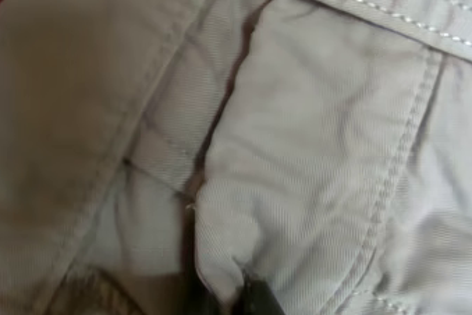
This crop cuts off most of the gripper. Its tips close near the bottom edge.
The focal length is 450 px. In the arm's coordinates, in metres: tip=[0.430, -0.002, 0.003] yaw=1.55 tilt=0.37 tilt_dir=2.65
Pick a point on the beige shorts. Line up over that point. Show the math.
Beige shorts: at (318, 88)
Where the gripper would land: (220, 281)
Error right in the image ≈ 0.022 m
Error up in the image ≈ 0.044 m
Image right, in the arm's axes = (cos(yaw), sin(yaw)) = (cos(1.55), sin(1.55)) = (0.021, 1.000)
Image up, in the arm's axes = (-sin(yaw), cos(yaw)) = (-1.000, 0.021)
Move = error right * image right + error up * image up = 0.022 * (0.021, 1.000) + 0.044 * (-1.000, 0.021) = (-0.044, 0.023) m
Target = tip + move = (0.430, -0.002) + (-0.044, 0.023) = (0.386, 0.021) m
Distance to move = sqrt((-0.044)^2 + 0.023^2) = 0.050 m
Already lined up (within 0.02 m)? 0.050 >= 0.02, so no
